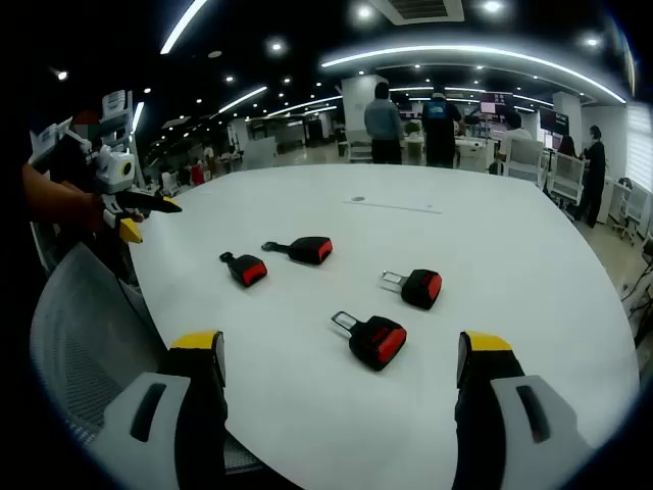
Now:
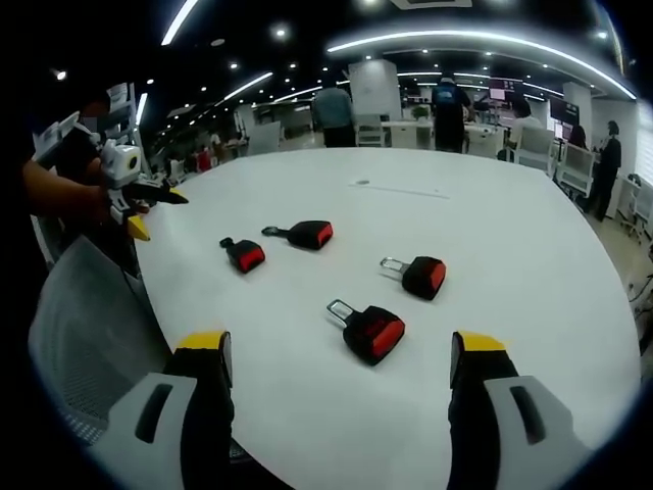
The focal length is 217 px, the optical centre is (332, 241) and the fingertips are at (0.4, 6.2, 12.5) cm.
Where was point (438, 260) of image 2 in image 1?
[434, 272]
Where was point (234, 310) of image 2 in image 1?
[236, 323]
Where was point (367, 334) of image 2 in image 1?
[372, 342]
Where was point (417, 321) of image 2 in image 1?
[417, 329]
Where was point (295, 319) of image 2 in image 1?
[299, 330]
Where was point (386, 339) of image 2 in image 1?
[390, 346]
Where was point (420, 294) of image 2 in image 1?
[418, 304]
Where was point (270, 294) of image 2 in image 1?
[274, 307]
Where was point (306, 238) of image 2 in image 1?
[307, 253]
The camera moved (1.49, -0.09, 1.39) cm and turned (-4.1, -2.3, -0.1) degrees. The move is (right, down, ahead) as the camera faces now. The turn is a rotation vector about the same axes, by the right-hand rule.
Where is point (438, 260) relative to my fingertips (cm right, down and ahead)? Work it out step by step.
Same point in image 1: (434, 272)
Lens distortion: small
With the camera's turn undone = (434, 272) rotated by (4.1, 2.3, 0.1) degrees = (444, 257)
Parallax in x = 444 − 438 = 6 px, too small to triangulate
Depth ≈ 26.6 cm
Right of the camera ≈ 14.2 cm
Down from the camera ≈ 2.6 cm
Offset = (right, down, depth) − fingertips = (14.2, 2.6, 26.6) − (0.4, 6.2, 12.5) = (13.8, -3.6, 14.1) cm
Between the fingers? no
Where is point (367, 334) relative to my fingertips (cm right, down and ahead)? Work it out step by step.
Same point in image 1: (372, 342)
Lens distortion: too large to triangulate
Depth ≈ 19.5 cm
Right of the camera ≈ 3.4 cm
Down from the camera ≈ 9.1 cm
Offset = (right, down, depth) − fingertips = (3.4, 9.1, 19.5) − (0.4, 6.2, 12.5) = (3.0, 2.9, 7.0) cm
Between the fingers? no
